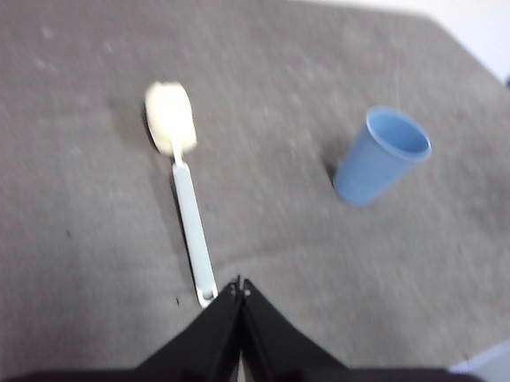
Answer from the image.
1. If we keep only the pixel columns to the right of the handle's center, is the cup's center kept?
yes
2. If a printer prints this photo starting from its top edge, which of the handle or the cup gets printed first?
the cup
3. After the cup and the handle trade places, the cup ends up on which side of where it started in the image, right or left?
left
4. Suppose the image is mirrored top-to-bottom; is the cup then positioned lower in it than the handle?
yes
